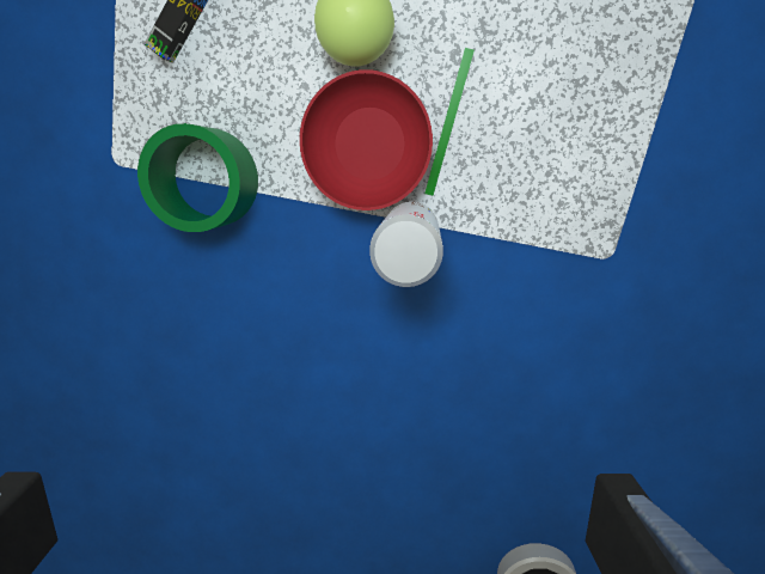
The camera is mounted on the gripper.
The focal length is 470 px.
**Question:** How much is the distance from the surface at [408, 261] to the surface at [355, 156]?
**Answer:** 0.161 m

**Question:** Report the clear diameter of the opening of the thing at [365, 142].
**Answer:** 0.113 m

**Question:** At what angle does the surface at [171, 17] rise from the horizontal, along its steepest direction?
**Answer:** 0 deg

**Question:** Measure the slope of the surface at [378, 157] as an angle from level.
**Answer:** 0 deg

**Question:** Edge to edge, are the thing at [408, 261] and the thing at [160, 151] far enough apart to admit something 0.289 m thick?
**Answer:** nope

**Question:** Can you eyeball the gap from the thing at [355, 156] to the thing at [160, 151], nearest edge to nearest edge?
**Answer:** 0.056 m

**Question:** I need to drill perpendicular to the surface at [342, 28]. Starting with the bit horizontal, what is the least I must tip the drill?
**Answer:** 66 deg

